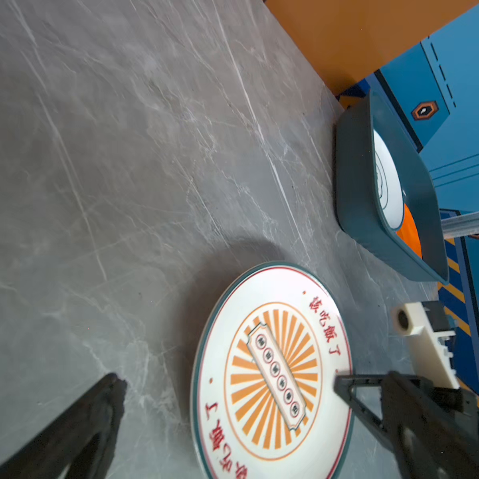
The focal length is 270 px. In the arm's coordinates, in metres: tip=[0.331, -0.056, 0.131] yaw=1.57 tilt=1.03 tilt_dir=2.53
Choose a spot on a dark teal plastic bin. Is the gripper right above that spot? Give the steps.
Dark teal plastic bin: pixel (370, 115)
Where the gripper would land: (124, 362)
Offset right in the picture ≈ 0.278 m
Offset up in the picture ≈ 0.295 m
Picture right, in the arm's axes = (cos(yaw), sin(yaw)) = (cos(1.57), sin(1.57)) = (0.001, 1.000)
Picture up, in the arm's axes = (-sin(yaw), cos(yaw)) = (-1.000, 0.001)
Move = offset right * picture right + offset up * picture up = 0.278 * (0.001, 1.000) + 0.295 * (-1.000, 0.001) = (-0.295, 0.278) m
Goal = tip + move = (0.331, -0.056) + (-0.295, 0.278) = (0.036, 0.222) m
Length of the move = sqrt((-0.295)^2 + 0.278^2) = 0.405 m
Lined up (within 0.02 m)? 0.405 >= 0.02, so no
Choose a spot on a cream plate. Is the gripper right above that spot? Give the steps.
Cream plate: pixel (269, 413)
Where the gripper would land: (124, 362)
Offset right in the picture ≈ 0.108 m
Offset up in the picture ≈ -0.042 m
Picture right, in the arm's axes = (cos(yaw), sin(yaw)) = (cos(1.57), sin(1.57)) = (0.001, 1.000)
Picture up, in the arm's axes = (-sin(yaw), cos(yaw)) = (-1.000, 0.001)
Move = offset right * picture right + offset up * picture up = 0.108 * (0.001, 1.000) + (-0.042) * (-1.000, 0.001) = (0.042, 0.108) m
Goal = tip + move = (0.331, -0.056) + (0.042, 0.108) = (0.373, 0.052) m
Length of the move = sqrt(0.042^2 + 0.108^2) = 0.116 m
Lined up (within 0.02 m)? 0.116 >= 0.02, so no
